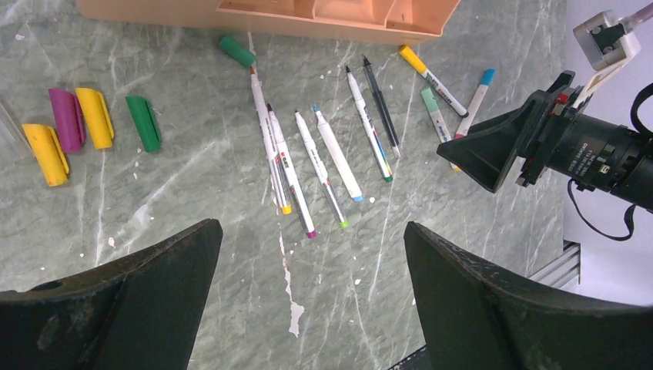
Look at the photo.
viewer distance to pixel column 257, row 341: 32 centimetres.
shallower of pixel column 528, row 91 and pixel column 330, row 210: Pixel column 330, row 210.
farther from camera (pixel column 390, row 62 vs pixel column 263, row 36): Pixel column 390, row 62.
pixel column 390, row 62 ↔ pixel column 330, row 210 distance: 18 centimetres.
